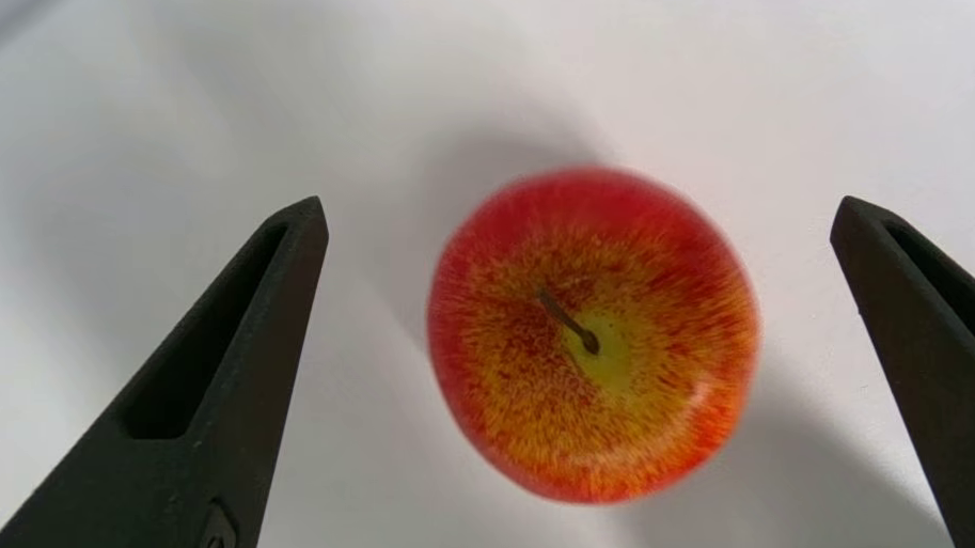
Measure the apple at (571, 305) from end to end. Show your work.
Actual size ~ 7.8 cm
Edges: (491, 197), (692, 469)
Apparent size = sqrt((692 - 491)**2 + (469 - 197)**2) = 338 px
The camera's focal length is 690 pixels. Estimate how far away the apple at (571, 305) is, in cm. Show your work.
Depth = focal length * actual size / apparent size = 690 * 7.8 / 338 = 15.9 cm
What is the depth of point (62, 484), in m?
0.07
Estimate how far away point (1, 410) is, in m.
0.24
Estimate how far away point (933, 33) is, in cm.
22.1
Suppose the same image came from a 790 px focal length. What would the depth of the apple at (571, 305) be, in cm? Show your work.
Depth = focal length * actual size / apparent size = 790 * 7.8 / 338 = 18.2 cm
